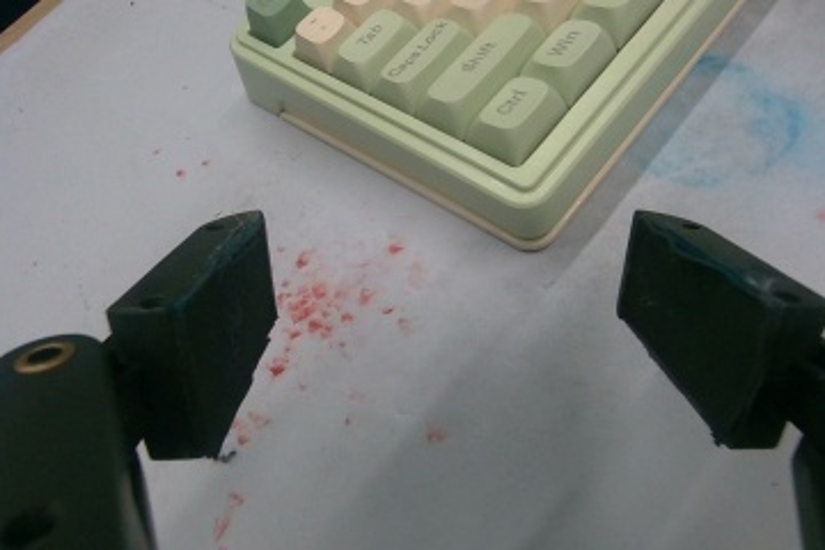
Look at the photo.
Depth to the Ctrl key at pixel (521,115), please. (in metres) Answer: 0.13 m.
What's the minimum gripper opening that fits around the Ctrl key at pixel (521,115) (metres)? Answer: 0.02 m.
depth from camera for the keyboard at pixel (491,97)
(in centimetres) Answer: 14 cm.
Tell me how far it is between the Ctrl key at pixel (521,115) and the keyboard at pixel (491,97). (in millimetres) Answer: 15 mm.
